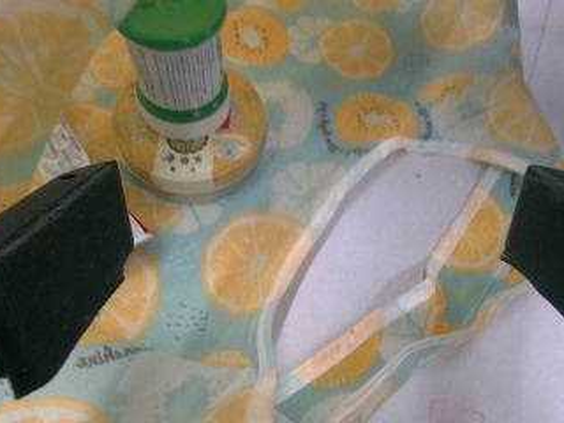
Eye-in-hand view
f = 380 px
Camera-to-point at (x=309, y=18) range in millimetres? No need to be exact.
246

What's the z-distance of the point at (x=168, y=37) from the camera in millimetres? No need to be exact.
123

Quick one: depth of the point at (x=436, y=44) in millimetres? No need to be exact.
233

